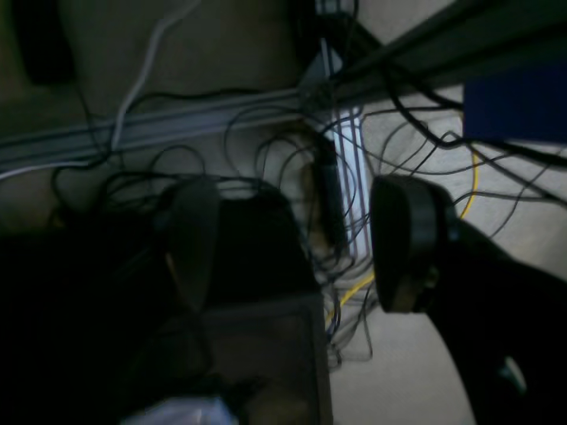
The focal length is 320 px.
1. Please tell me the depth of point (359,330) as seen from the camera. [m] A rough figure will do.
Roughly 0.97 m.
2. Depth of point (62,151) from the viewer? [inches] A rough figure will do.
Approximately 29 in.
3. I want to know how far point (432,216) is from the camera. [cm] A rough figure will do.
Estimated at 8 cm.
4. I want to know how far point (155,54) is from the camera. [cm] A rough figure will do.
It's about 70 cm away.
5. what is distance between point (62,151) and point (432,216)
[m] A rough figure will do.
Roughly 0.84 m.
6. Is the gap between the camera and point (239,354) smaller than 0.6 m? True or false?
true
